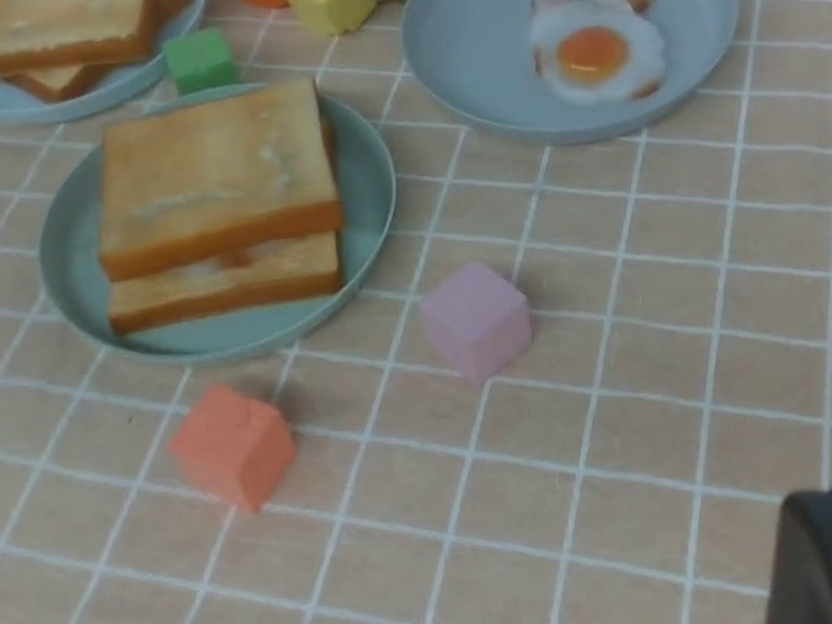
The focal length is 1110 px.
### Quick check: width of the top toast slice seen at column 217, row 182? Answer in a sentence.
In reality, the top toast slice seen at column 217, row 182 is 115 mm wide.

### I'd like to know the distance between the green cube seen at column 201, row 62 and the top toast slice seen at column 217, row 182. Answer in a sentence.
Measured point to point, the green cube seen at column 201, row 62 and the top toast slice seen at column 217, row 182 are 116 mm apart.

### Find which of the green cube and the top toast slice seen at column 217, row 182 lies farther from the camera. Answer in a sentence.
Checking the green cube against the top toast slice seen at column 217, row 182, the farther from the camera turns out to be the green cube.

